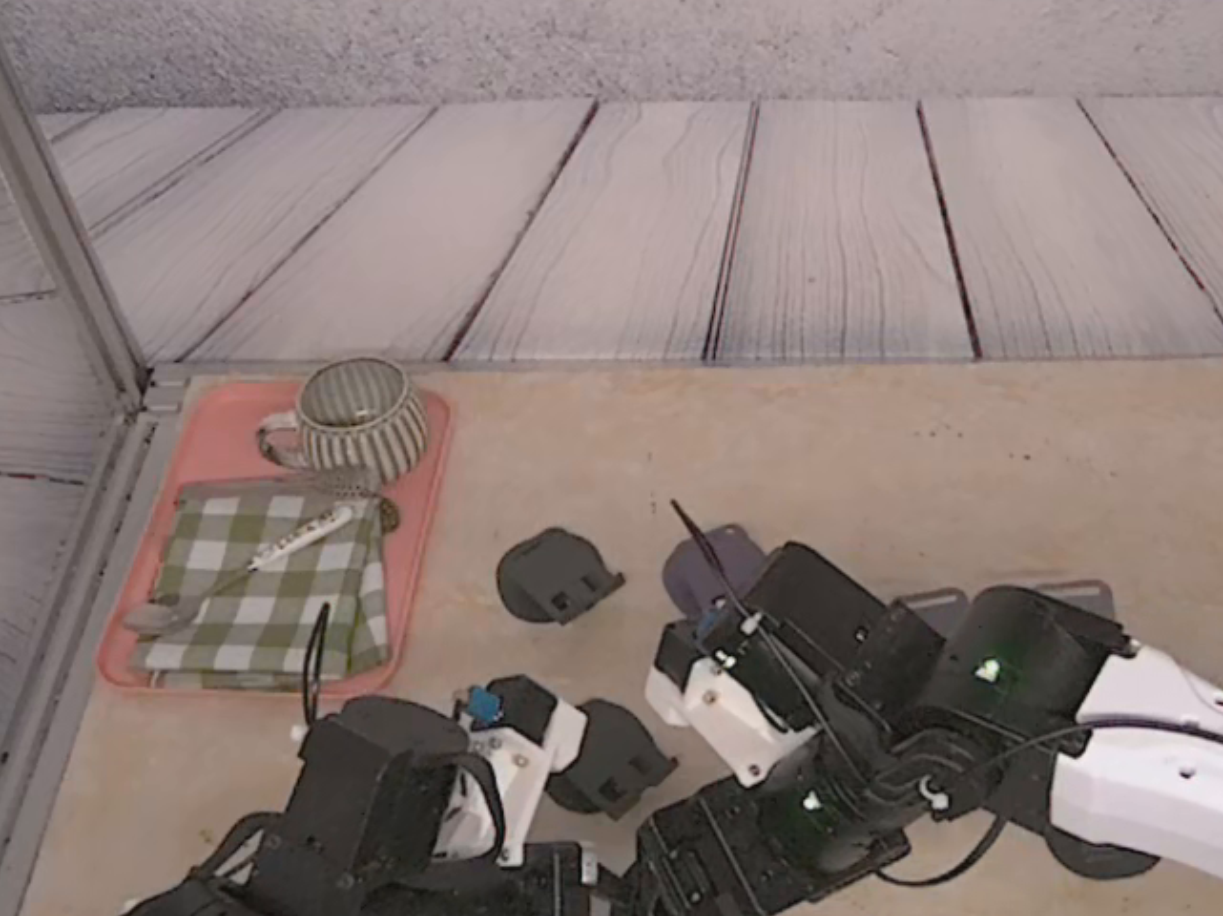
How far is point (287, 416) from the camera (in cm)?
111.5
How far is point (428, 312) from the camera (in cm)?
124.2
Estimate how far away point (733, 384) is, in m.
1.243
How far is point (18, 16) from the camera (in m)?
1.021
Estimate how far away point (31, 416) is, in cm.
113.5
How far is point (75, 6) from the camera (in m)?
1.020
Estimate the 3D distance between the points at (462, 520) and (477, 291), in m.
0.206
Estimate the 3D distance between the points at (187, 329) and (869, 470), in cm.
59.8
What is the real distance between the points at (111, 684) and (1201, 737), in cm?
80.8
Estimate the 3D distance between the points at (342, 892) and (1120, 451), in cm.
79.2
